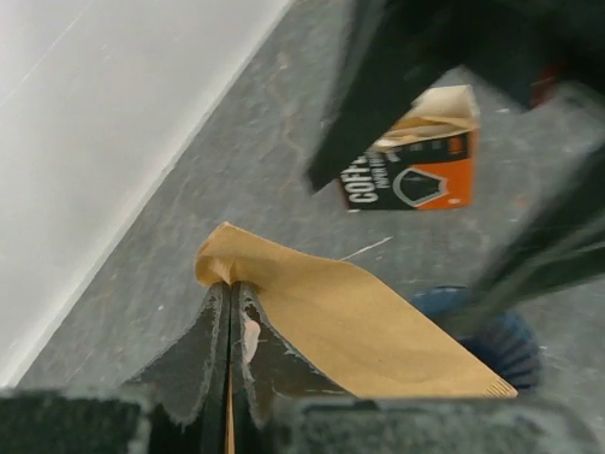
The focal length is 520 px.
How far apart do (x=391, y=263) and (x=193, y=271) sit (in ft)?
0.787

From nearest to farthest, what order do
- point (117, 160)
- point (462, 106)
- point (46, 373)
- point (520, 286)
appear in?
point (520, 286) → point (462, 106) → point (46, 373) → point (117, 160)

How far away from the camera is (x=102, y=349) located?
2.028 feet

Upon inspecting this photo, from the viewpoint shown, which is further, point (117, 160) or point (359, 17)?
point (117, 160)

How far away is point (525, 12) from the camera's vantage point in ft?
0.557

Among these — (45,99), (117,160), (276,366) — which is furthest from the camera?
(117,160)

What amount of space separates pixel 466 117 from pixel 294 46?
0.382 metres

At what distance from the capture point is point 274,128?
0.716 meters

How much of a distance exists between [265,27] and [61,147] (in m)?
0.387

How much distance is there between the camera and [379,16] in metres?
0.178

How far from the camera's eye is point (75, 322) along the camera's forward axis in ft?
2.134

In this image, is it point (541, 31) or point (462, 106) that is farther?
point (462, 106)

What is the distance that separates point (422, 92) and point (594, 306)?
1.232 ft

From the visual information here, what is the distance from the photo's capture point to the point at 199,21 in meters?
0.719

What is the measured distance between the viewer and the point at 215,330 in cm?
10.3

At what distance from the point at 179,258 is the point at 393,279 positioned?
0.268 metres

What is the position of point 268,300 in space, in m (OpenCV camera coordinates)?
(-0.010, 0.021, 0.148)

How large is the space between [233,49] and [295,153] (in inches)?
8.90

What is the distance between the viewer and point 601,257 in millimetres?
173

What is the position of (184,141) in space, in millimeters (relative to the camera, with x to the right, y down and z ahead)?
(-175, -126, 752)

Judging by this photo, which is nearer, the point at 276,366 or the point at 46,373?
the point at 276,366

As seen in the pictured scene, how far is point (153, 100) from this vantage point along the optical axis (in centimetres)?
69.8

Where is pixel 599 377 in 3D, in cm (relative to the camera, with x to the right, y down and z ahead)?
(25.0, 12.8, 47.3)
